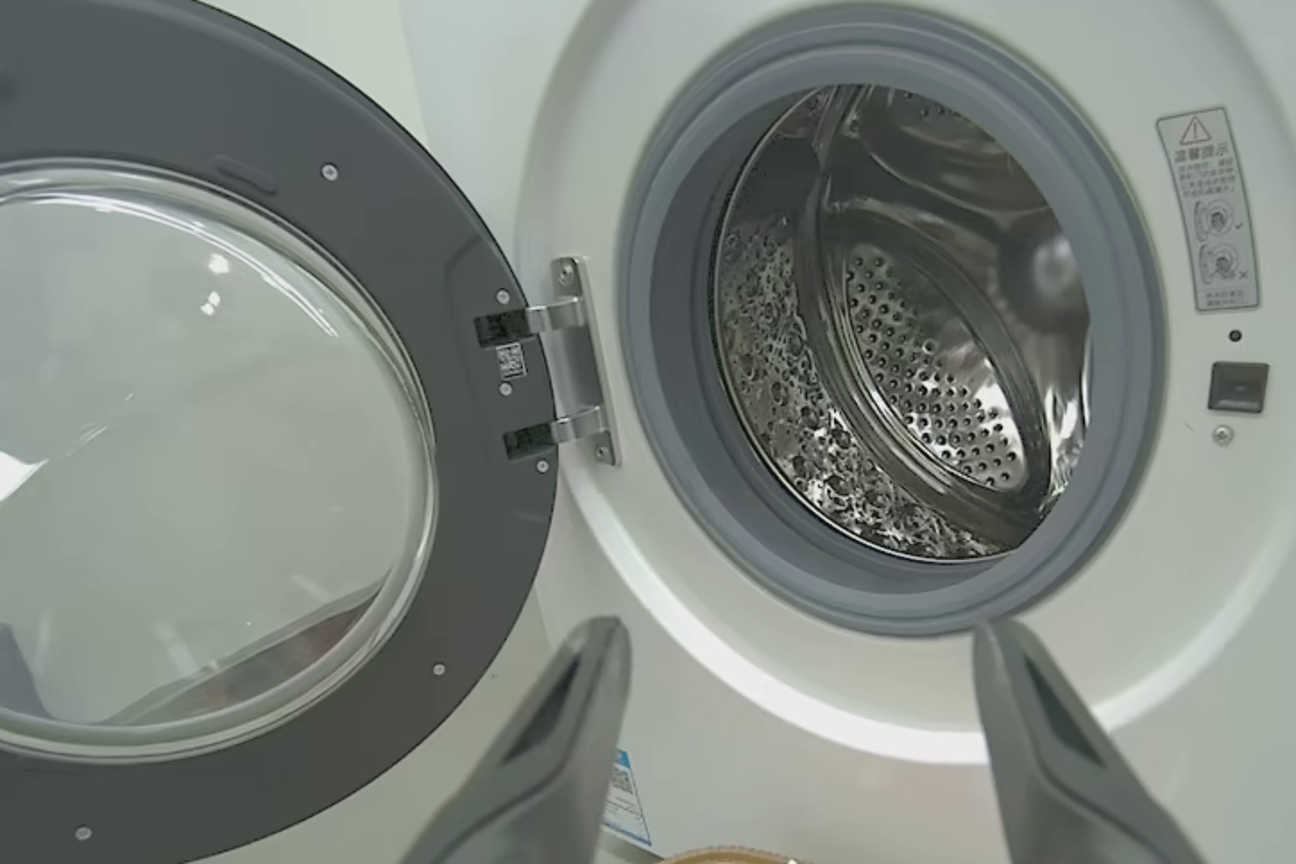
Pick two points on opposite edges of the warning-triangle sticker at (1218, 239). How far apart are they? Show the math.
Actual size: about 7.9 cm
Opposite edges: (1190, 112), (1235, 311)
Apparent size = sqrt((1235 - 1190)^2 + (311 - 112)^2) = 204 px
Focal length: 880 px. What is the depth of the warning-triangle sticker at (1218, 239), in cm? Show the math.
Depth = focal length * actual size / apparent size = 880 * 7.9 / 204 = 34.1 cm
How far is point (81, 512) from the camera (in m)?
0.389
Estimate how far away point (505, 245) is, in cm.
54.5
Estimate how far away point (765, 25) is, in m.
0.416
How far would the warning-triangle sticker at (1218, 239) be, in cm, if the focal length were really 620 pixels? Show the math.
Depth = focal length * actual size / apparent size = 620 * 7.9 / 204 = 24.0 cm
